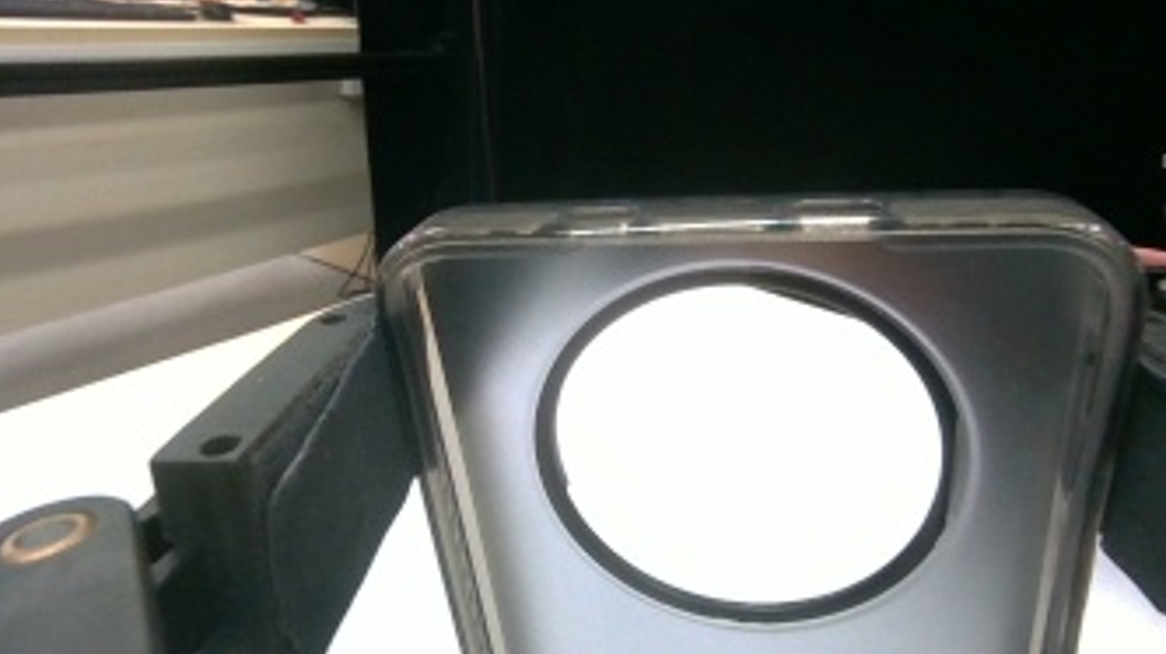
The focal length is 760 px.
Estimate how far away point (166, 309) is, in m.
1.635
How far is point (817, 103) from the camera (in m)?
1.313
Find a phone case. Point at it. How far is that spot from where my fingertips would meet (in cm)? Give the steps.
Where the fingertips would meet: at (720, 333), depth ≈ 11.4 cm
Phone case: at (754, 456), depth ≈ 8.9 cm
Forward = object depth - fingertip depth = 8.9 - 11.4 = -2.5 cm
Right of the fingertips ≈ 0.2 cm
Down from the fingertips ≈ 1.3 cm
Total distance = √(forward² + right² + down²) = √((-2.5)² + 0.2² + 1.3²) = 2.8 cm
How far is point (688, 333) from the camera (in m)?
0.084
